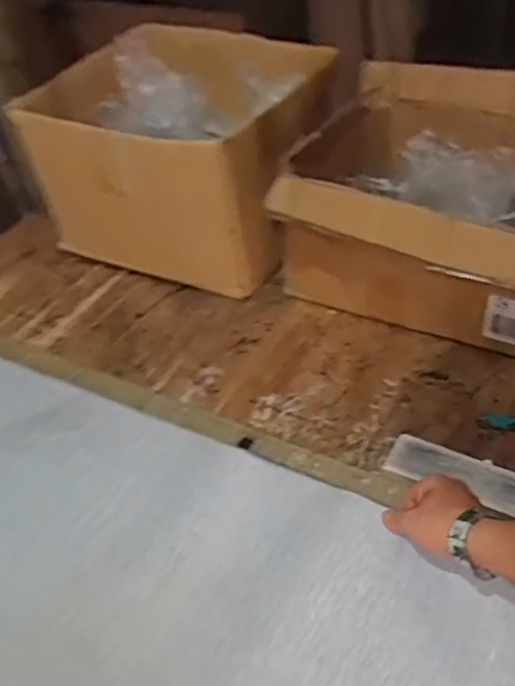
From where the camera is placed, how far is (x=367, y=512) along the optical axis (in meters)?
0.68

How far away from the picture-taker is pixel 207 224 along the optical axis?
3.264ft

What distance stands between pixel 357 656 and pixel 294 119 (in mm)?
736

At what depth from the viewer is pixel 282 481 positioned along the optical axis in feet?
2.38

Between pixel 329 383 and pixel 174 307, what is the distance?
0.29 metres

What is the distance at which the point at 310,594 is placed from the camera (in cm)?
62.0

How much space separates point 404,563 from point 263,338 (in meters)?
0.44

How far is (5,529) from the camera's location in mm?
728

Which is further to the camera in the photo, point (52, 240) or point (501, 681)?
point (52, 240)

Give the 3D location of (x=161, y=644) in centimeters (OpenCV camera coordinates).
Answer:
(-9.2, 28.6, 60.3)

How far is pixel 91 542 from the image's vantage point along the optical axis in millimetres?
705

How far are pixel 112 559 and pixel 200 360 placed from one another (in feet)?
1.15

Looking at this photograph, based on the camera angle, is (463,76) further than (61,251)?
No

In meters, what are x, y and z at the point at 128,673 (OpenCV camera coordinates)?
(-0.119, 0.304, 0.583)

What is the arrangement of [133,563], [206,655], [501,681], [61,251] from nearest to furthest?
[501,681]
[206,655]
[133,563]
[61,251]

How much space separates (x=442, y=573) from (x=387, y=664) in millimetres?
103

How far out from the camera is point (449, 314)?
898mm

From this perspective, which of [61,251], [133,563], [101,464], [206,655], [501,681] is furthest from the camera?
[61,251]

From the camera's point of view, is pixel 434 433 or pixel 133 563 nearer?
pixel 133 563

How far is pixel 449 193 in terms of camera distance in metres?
0.87

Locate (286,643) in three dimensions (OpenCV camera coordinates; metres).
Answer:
(0.027, 0.283, 0.588)

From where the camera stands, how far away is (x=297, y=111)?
0.99 meters

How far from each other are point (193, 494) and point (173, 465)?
0.05 m
